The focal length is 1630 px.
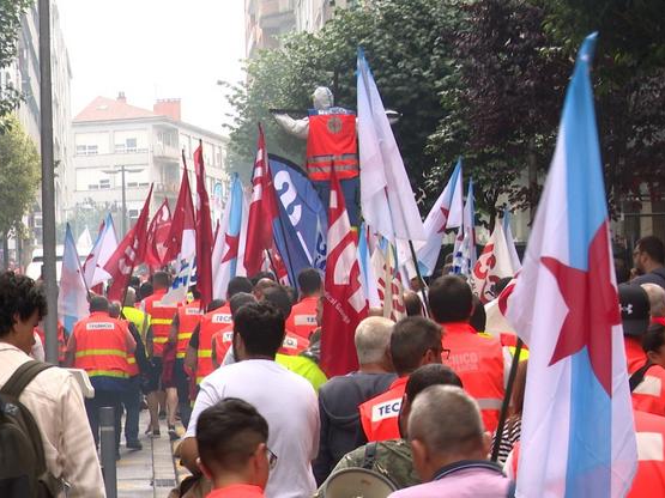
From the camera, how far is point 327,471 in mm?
6723

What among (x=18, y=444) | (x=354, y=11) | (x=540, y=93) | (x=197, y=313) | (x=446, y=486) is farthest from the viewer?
(x=354, y=11)

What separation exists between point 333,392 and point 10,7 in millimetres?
21002

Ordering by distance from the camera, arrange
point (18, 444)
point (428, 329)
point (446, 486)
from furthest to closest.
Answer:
point (428, 329) > point (18, 444) > point (446, 486)

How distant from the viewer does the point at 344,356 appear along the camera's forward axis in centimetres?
823

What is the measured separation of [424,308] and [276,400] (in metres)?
3.43

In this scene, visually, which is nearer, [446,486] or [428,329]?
[446,486]

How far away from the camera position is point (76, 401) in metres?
5.18

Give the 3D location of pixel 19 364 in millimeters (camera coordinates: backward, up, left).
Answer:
(-5173, -368, 995)

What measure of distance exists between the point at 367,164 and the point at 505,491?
17.3 feet

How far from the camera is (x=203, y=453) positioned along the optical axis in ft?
14.6

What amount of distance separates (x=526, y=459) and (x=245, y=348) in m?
2.40

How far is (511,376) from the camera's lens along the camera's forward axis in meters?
5.22

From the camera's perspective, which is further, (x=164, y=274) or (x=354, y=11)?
(x=354, y=11)

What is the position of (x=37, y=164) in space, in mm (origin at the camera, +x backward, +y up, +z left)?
(-54881, 2850, 9945)

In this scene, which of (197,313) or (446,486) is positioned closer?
(446,486)

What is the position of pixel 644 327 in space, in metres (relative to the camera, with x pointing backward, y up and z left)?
(-6.66, -0.32, -1.27)

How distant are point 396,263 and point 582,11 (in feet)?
8.85

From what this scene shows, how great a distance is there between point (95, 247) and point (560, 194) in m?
17.5

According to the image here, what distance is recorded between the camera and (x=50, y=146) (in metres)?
12.6

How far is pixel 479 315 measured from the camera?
878 cm

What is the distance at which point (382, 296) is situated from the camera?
12.1 metres

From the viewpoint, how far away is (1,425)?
194 inches
